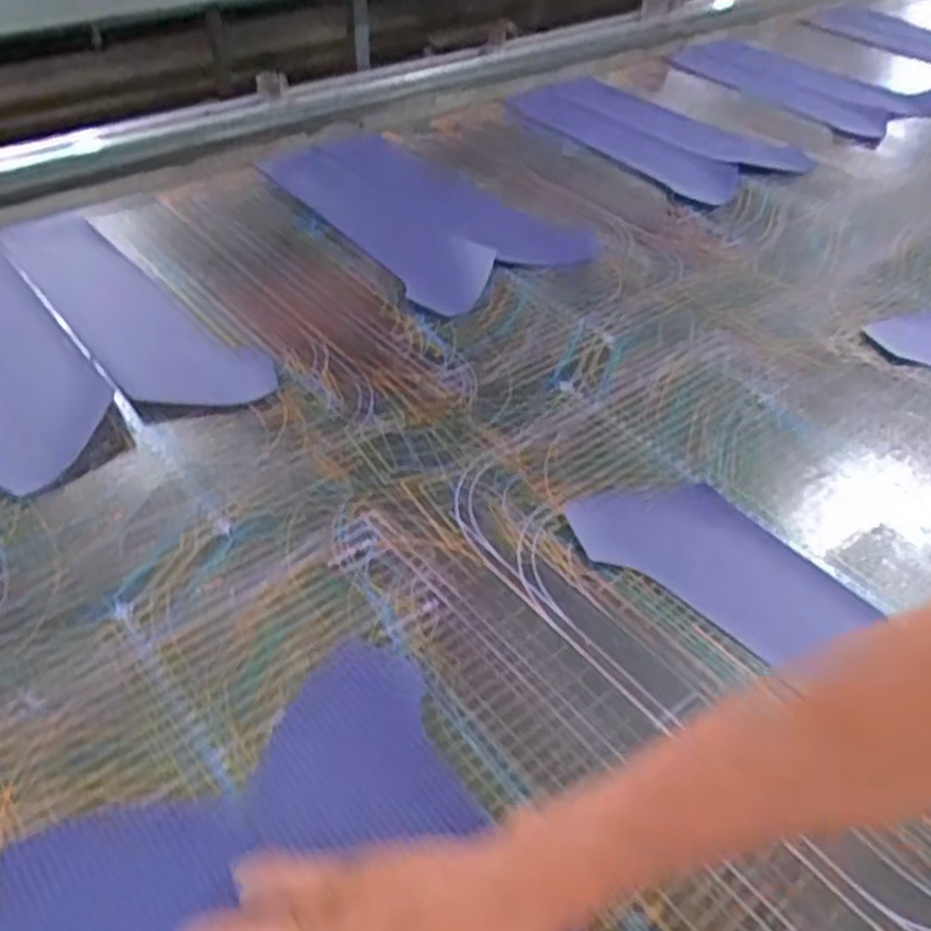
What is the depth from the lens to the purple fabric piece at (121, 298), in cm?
76.3
